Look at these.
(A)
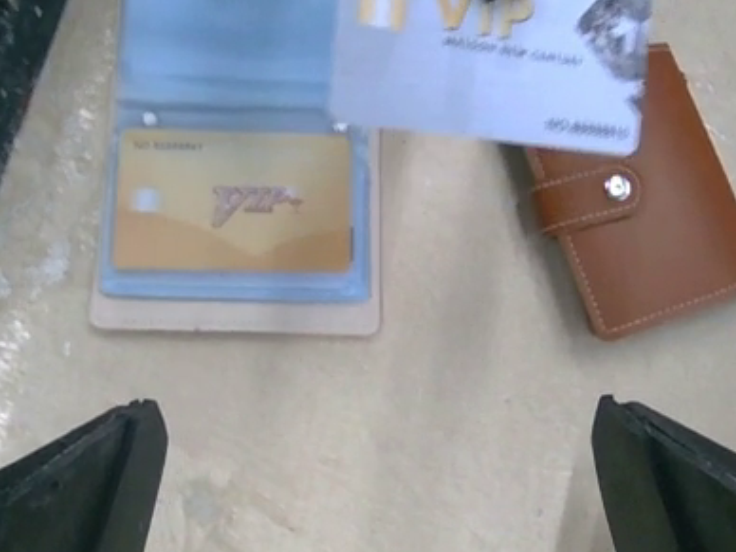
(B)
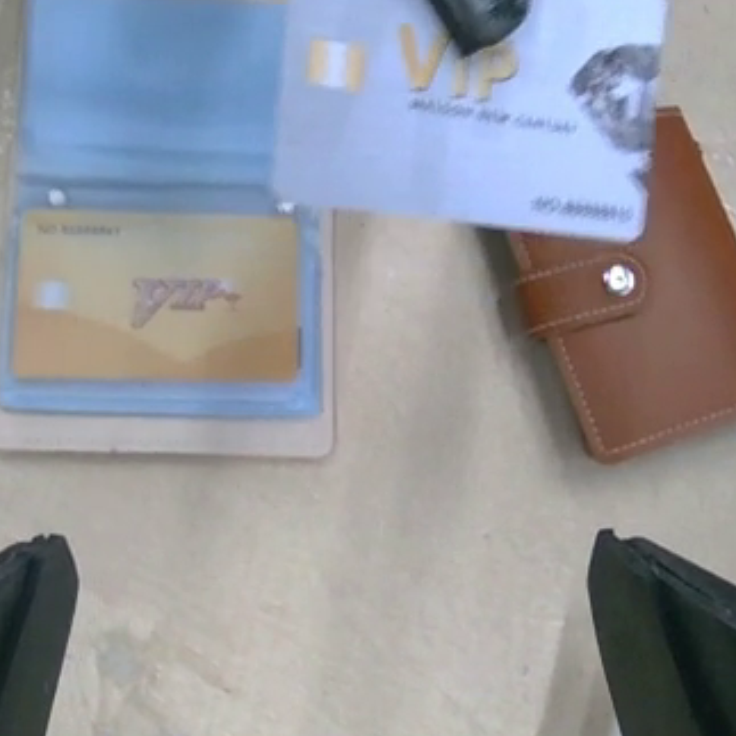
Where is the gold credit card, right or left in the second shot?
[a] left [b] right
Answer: a
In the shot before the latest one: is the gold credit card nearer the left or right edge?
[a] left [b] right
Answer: a
